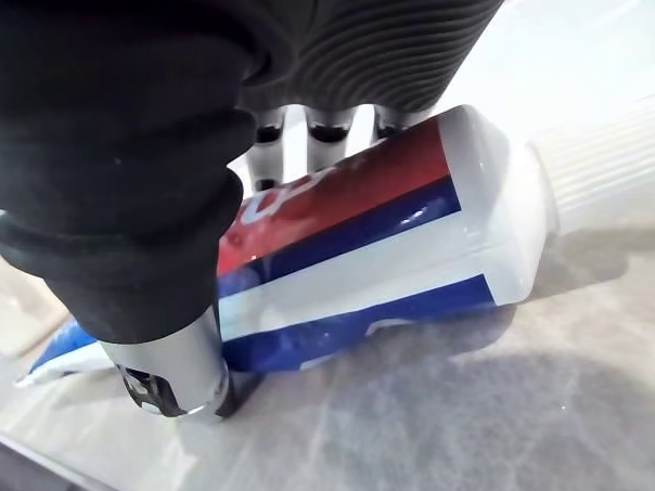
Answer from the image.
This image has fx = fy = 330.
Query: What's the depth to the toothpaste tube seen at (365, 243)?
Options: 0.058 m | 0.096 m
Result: 0.096 m
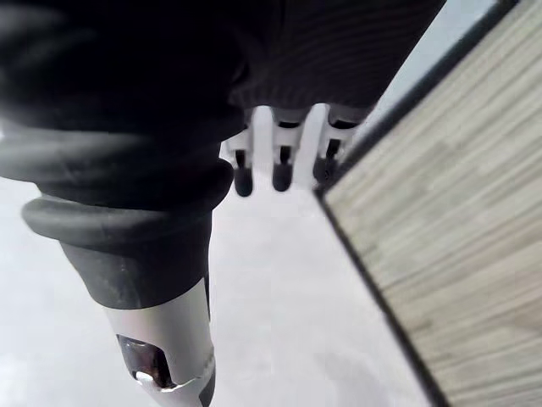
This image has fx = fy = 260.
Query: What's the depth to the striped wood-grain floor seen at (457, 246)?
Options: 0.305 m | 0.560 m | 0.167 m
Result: 0.560 m
